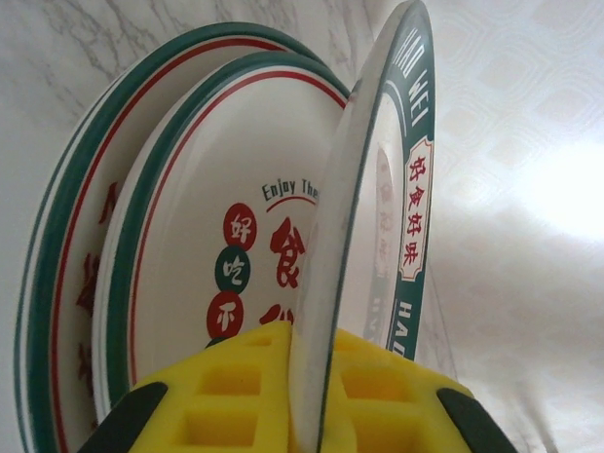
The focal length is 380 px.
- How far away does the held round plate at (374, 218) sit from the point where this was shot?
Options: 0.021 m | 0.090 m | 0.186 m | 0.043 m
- 0.186 m
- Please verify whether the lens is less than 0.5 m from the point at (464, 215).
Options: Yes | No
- Yes
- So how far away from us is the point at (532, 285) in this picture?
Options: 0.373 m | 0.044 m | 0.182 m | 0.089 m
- 0.373 m
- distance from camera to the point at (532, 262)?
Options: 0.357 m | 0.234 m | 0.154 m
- 0.357 m
